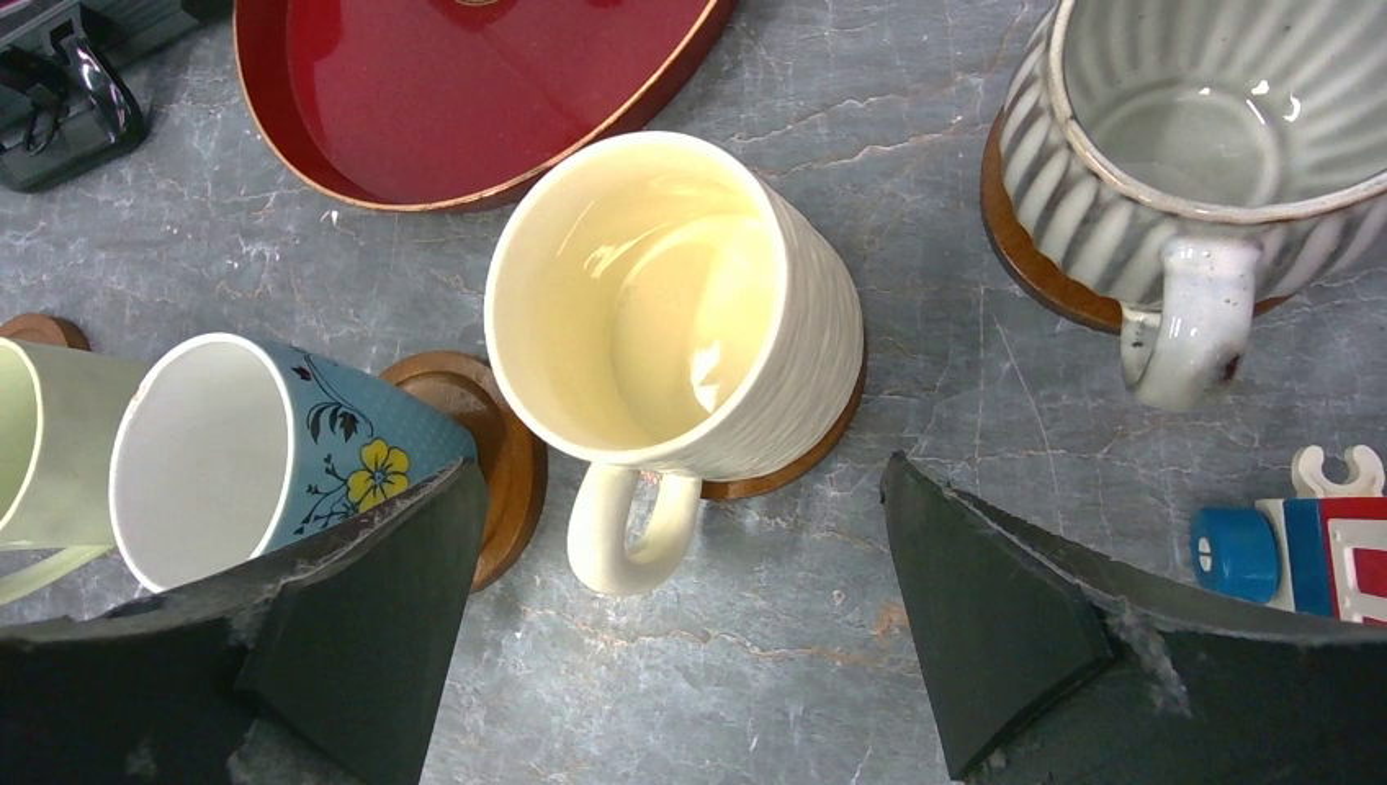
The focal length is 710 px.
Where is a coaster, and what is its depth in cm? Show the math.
Location: (445, 376)
Edge pixels: (437, 351), (522, 550)
Apparent size = sqrt((522 - 437)**2 + (550 - 351)**2) = 216 px
Actual size ~ 9.7 cm
Distance from the camera = focal length * actual size / apparent size = 710 * 9.7 / 216 = 31.9 cm
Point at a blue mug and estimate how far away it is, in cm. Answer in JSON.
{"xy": [228, 432], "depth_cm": 25.0}
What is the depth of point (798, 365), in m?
0.187
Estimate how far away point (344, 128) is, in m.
0.368
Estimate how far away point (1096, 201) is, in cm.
16.9
